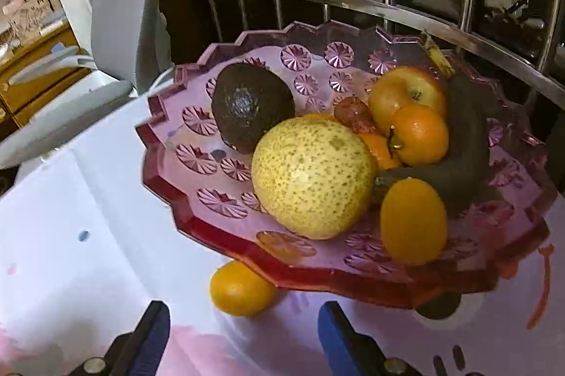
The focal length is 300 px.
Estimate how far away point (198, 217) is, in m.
0.122
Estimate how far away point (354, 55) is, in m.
0.238
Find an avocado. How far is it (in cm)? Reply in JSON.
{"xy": [252, 99], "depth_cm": 17.5}
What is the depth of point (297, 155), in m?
0.128
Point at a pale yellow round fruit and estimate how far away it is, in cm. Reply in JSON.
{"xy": [312, 172], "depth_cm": 12.6}
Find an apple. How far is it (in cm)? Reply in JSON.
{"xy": [402, 86], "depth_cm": 17.0}
